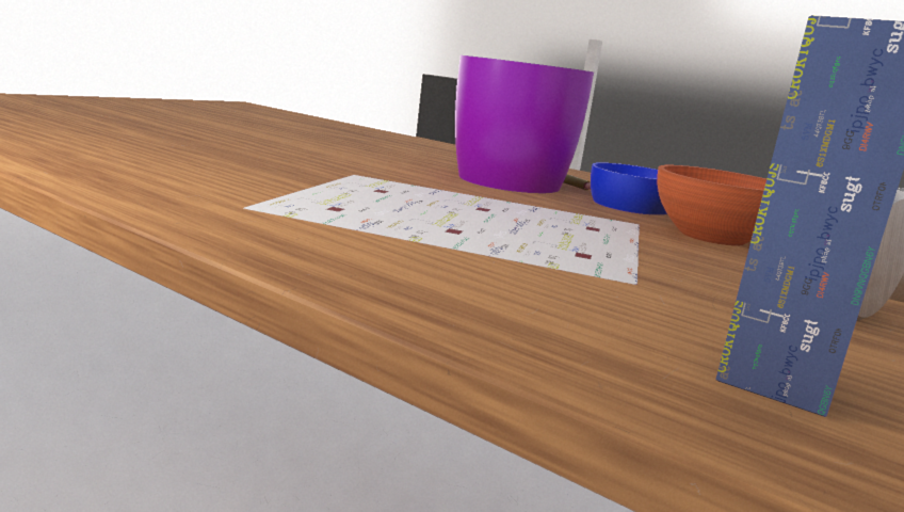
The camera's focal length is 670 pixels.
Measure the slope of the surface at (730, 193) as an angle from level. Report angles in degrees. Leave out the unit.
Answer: 85
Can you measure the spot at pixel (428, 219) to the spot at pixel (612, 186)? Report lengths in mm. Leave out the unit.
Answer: 238
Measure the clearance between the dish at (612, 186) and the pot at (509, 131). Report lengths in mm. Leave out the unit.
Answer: 26
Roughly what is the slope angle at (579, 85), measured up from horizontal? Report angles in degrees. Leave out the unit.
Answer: 89
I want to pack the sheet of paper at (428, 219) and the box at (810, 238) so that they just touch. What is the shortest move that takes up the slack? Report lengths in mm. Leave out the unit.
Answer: 108
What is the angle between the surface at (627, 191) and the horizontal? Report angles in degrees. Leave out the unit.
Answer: 82
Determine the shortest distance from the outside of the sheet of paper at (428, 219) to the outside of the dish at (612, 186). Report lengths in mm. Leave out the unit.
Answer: 55
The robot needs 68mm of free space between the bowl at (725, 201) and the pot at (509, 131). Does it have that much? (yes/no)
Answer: yes
